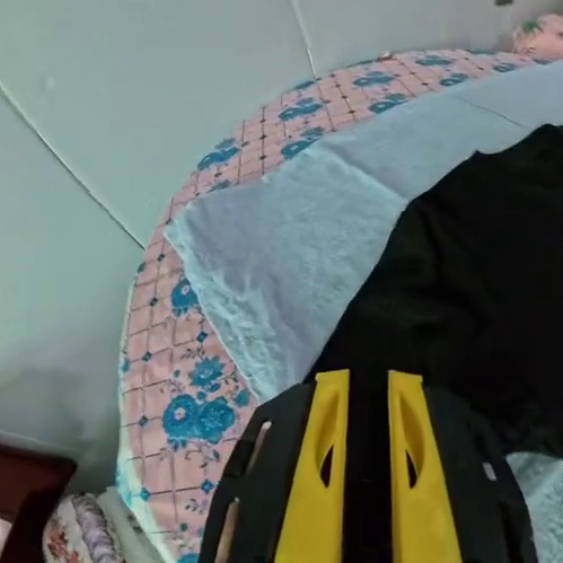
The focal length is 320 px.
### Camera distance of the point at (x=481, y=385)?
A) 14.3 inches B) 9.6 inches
B)

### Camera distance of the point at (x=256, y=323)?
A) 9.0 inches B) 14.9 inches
B)

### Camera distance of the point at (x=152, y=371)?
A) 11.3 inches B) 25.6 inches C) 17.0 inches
C)

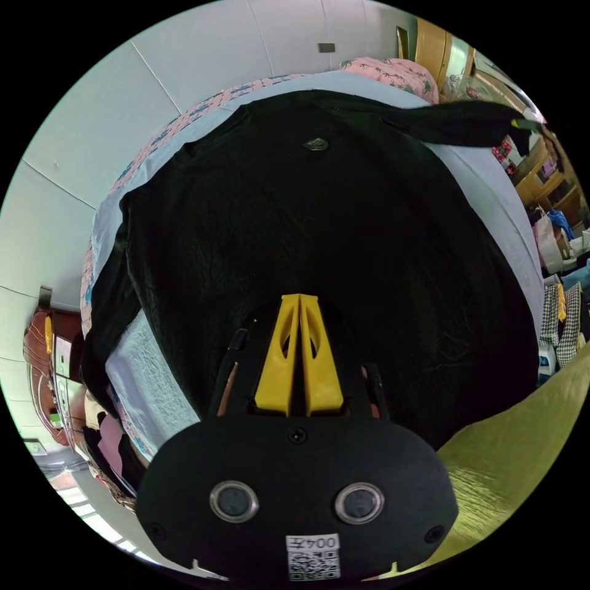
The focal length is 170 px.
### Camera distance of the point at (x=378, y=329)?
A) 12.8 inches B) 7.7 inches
B)

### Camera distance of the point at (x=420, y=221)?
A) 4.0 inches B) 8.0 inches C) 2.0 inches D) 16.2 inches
B)

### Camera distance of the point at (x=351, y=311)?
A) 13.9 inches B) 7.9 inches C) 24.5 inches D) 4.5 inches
B)

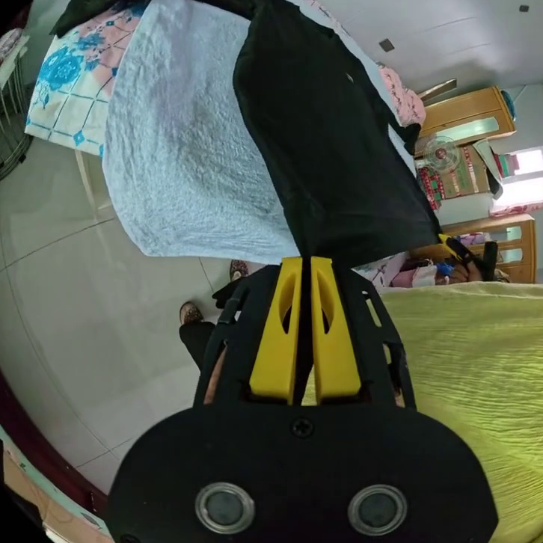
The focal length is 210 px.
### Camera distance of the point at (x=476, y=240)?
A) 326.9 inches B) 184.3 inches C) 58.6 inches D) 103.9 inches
D)

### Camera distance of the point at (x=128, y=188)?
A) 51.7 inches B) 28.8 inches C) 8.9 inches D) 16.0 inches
C)

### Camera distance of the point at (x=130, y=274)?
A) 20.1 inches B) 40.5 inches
B)

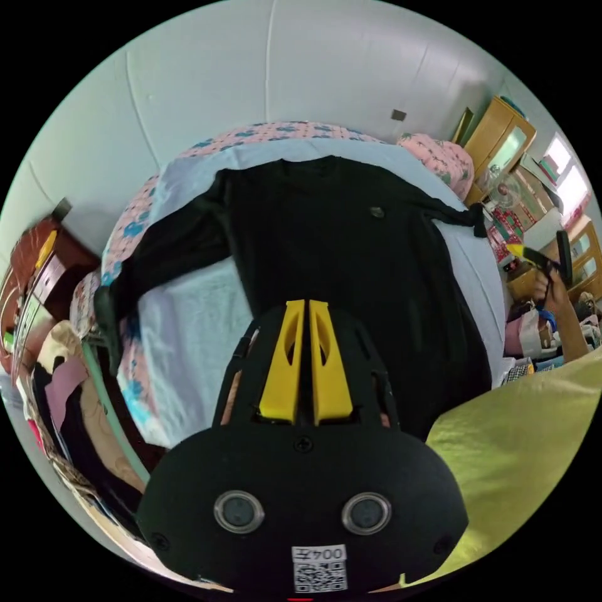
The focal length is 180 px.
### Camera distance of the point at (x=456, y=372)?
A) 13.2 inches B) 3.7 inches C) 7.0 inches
A)

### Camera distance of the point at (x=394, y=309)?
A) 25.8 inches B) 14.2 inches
B)

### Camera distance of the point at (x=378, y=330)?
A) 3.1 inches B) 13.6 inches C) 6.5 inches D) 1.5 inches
B)

